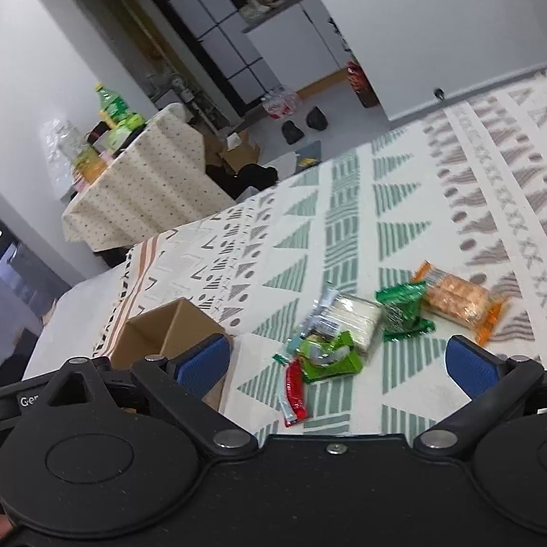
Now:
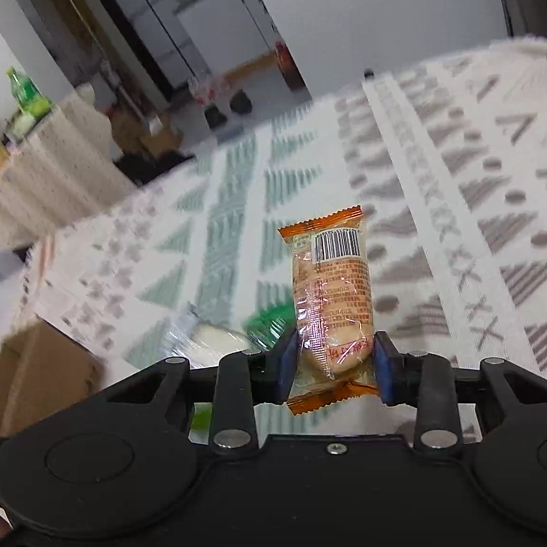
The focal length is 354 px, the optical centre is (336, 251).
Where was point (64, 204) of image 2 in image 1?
[161, 211]
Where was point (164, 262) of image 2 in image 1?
[287, 257]
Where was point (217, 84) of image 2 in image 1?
[291, 100]
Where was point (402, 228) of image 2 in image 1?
[486, 226]
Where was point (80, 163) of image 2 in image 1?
[177, 174]
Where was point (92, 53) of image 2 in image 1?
[162, 70]
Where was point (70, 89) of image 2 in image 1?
[150, 105]
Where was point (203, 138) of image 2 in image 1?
[282, 152]
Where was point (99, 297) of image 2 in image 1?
[218, 287]
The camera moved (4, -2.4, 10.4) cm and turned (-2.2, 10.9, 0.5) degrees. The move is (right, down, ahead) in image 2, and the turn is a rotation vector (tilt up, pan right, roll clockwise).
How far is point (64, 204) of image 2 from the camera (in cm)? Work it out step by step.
Match in image 1: (161, 211)
Lens distortion: too large to triangulate
Estimated depth: about 74.4 cm
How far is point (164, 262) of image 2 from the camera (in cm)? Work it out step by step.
Match in image 1: (287, 257)
Lens distortion: too large to triangulate
Estimated depth: about 39.6 cm
